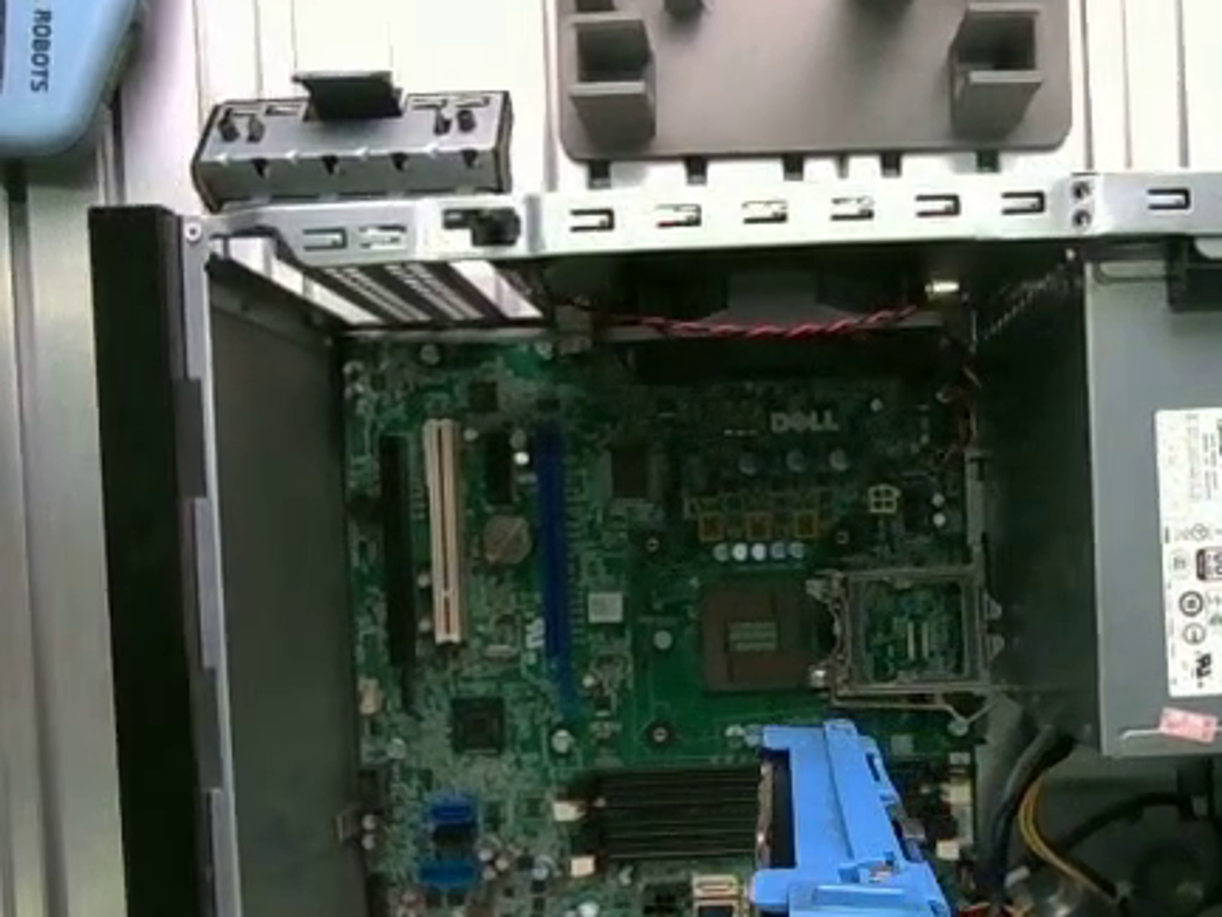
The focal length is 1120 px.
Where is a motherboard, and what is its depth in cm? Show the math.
Location: (637, 556)
Opposite edges: (357, 646), (985, 626)
Span in the image = √((985 - 357)² + (646 - 626)²) = 628 px
Physical span ≈ 24.4 cm
Depth = focal length · physical span / span in the image = 1120 · 24.4 / 628 = 43.5 cm
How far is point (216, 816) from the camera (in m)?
0.290
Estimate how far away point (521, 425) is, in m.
0.437
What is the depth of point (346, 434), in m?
0.438
